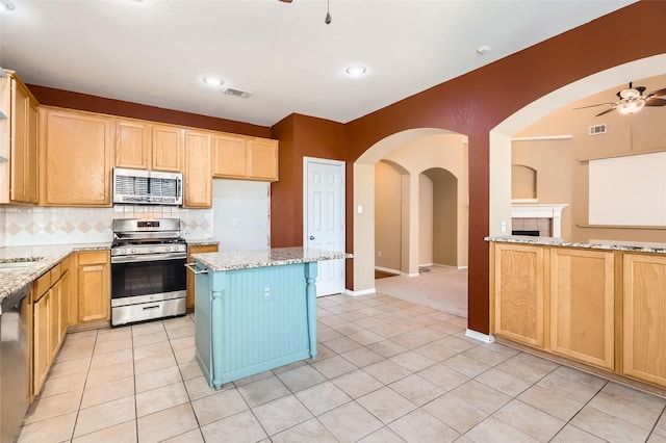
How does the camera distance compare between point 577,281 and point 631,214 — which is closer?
point 577,281

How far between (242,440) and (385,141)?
373 cm

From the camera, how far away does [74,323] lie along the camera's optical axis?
329 centimetres

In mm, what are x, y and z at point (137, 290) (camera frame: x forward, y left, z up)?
(3547, 2272, -806)

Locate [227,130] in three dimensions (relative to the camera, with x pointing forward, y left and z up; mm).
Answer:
(4820, 1671, 1441)

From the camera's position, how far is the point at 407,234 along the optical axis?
6.67 metres

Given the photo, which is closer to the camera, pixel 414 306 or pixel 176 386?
pixel 176 386

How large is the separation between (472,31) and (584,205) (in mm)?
6447

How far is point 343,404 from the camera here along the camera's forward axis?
206 centimetres

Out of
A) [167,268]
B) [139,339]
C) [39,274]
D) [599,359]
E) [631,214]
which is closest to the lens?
[39,274]

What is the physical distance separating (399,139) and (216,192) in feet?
9.29

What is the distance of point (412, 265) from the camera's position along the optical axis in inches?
262

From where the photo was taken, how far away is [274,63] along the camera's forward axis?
3072mm

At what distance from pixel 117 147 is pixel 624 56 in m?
4.97

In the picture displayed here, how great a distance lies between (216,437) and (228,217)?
3.46m

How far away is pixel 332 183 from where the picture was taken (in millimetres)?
4867

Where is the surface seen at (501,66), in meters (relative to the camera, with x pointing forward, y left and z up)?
(2.95, -1.63, 1.51)

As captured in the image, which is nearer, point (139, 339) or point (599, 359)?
point (599, 359)

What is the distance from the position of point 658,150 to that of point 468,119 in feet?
18.5

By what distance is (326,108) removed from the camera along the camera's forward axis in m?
4.31

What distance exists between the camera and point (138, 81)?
3.44m

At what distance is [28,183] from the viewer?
304 centimetres

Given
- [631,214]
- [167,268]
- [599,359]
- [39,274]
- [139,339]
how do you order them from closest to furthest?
[39,274], [599,359], [139,339], [167,268], [631,214]
